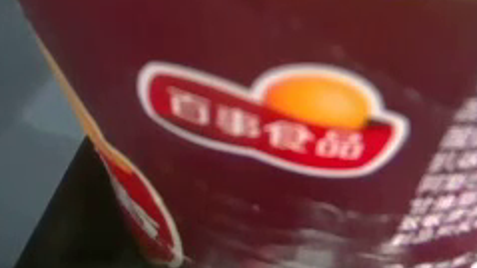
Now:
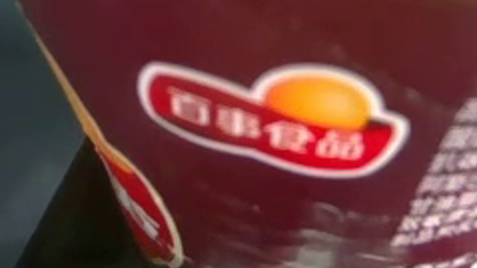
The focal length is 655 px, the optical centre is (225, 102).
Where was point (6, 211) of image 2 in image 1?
out of view
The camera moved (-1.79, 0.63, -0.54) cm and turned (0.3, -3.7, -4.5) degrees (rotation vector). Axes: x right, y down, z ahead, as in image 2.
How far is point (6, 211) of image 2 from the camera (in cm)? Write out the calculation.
In image 1: out of view, so can't triangulate
Depth ≈ 24.4 cm
